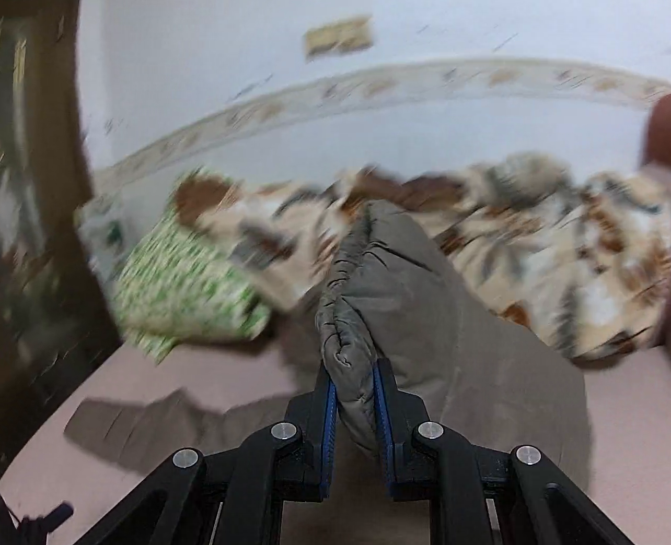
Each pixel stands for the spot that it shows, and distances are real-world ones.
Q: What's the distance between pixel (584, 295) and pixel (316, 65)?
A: 80.2 cm.
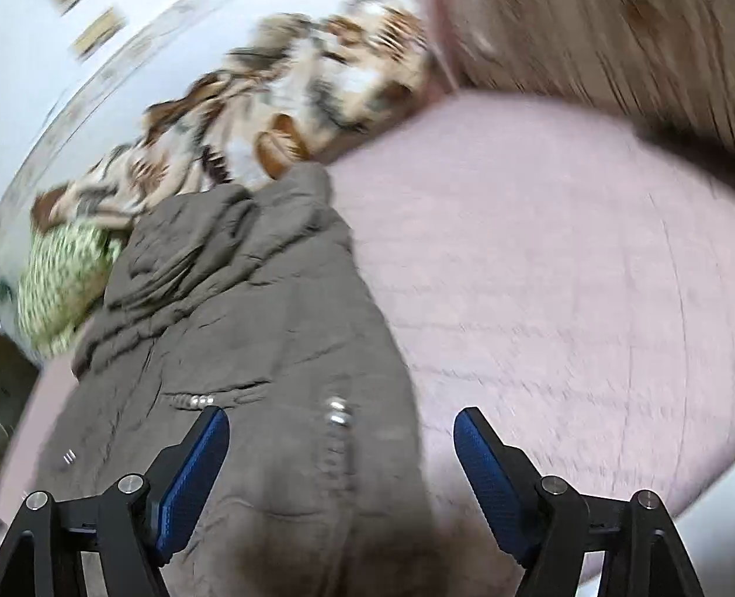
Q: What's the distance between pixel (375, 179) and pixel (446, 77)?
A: 38.5 cm.
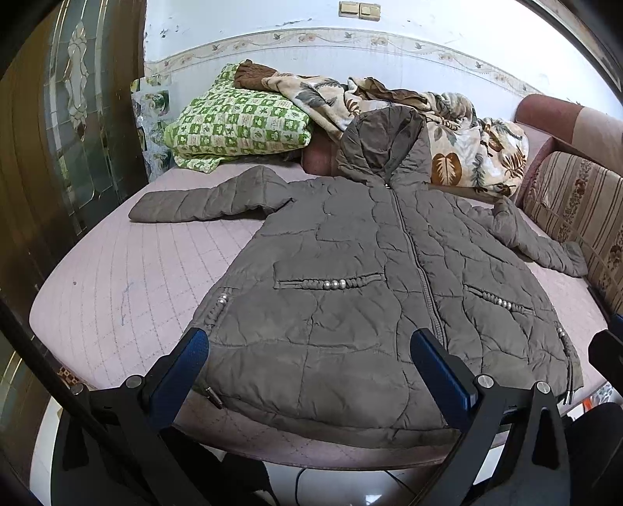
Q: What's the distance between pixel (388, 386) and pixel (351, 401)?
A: 3.7 cm.
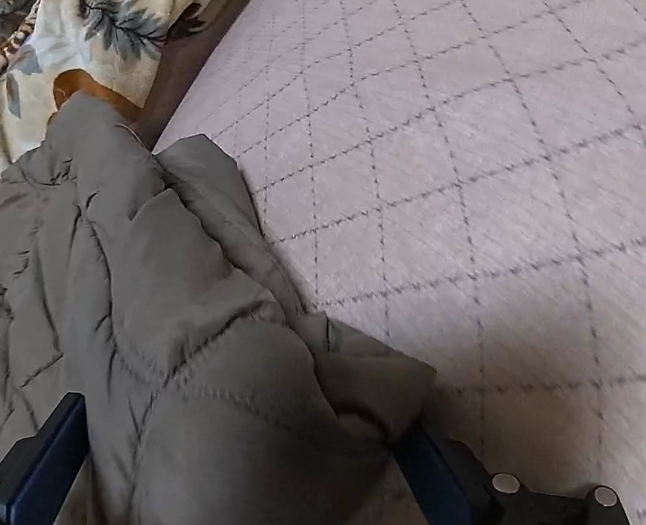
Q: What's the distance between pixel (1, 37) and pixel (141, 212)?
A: 57.8 cm.
